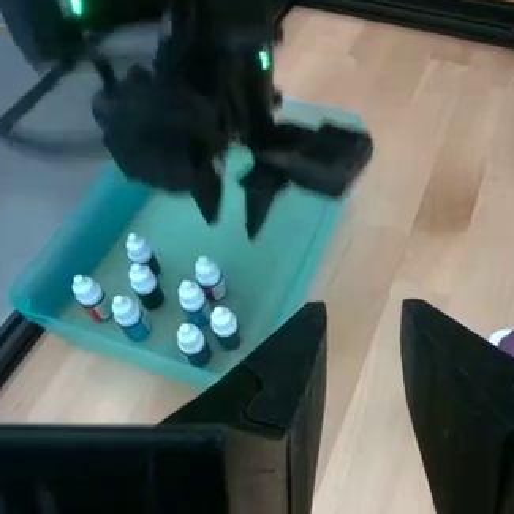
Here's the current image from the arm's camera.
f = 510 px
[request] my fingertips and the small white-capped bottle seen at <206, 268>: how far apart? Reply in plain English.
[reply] Straight-line range from the fingertips to the small white-capped bottle seen at <206, 268>: 29.1 centimetres.
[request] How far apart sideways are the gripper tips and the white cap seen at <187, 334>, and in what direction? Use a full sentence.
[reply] The side offset from the fingertips to the white cap seen at <187, 334> works out to 10.2 centimetres left.
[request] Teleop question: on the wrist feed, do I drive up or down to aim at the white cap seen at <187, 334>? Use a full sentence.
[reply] Judging by the wrist camera, the tool tip reaches alignment with the white cap seen at <187, 334> by moving down.
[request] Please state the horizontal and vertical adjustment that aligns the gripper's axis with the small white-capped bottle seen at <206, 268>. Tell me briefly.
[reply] Go 9.7 centimetres left and 10.0 centimetres down.
